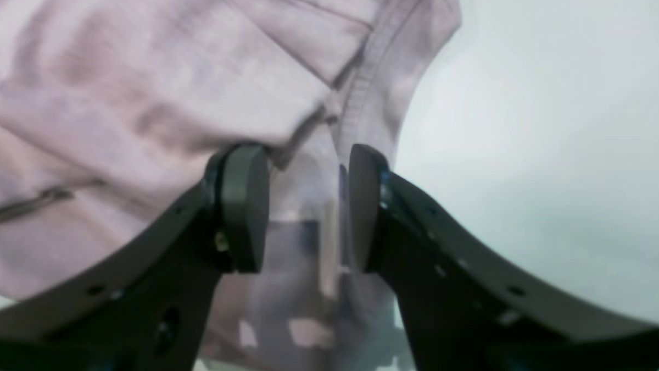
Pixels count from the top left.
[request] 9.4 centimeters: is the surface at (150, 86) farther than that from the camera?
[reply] Yes.
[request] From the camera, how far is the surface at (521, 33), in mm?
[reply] Close to 146 millimeters.
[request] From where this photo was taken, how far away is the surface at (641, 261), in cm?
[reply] Maybe 16.5 centimeters.
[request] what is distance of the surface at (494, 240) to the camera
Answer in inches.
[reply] Depth: 6.1 inches.
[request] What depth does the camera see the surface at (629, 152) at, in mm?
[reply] The surface at (629, 152) sits about 157 millimeters away.
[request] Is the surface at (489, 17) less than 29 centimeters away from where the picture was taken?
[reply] Yes.
